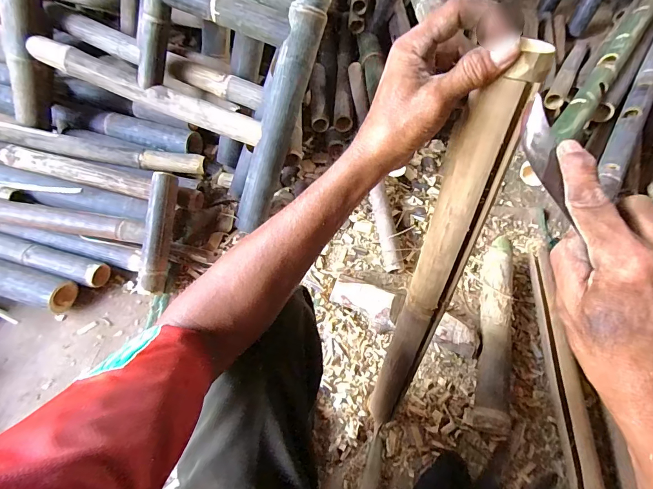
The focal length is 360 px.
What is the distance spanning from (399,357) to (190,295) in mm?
343

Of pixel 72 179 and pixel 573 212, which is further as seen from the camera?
pixel 72 179

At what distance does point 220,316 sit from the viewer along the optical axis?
12.38 inches

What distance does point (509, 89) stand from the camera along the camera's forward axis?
28.5 centimetres

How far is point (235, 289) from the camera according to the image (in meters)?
0.32

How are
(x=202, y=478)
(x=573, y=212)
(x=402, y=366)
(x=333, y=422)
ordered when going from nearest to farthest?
(x=573, y=212) → (x=202, y=478) → (x=402, y=366) → (x=333, y=422)

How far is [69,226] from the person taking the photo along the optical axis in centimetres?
78.1

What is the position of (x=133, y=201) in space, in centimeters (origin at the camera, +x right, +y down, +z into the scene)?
(-46.4, -10.2, 87.6)

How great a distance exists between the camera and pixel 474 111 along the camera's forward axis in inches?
12.21

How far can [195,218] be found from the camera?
875 millimetres

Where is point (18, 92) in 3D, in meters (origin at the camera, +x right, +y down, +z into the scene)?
(-0.748, -0.367, 0.885)

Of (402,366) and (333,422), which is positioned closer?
(402,366)

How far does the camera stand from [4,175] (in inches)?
34.70

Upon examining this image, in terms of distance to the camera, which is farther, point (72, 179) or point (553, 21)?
point (553, 21)

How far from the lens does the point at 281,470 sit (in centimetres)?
39.4

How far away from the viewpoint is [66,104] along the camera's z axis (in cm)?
106.9

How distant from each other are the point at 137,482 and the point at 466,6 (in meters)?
0.40

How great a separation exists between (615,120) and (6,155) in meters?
1.62

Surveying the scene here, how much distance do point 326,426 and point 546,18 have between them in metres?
1.69

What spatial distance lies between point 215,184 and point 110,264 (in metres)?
0.33

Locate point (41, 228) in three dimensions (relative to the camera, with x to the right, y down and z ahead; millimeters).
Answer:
(-608, -32, 774)

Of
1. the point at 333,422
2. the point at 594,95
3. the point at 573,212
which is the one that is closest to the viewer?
the point at 573,212

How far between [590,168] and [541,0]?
177.9cm
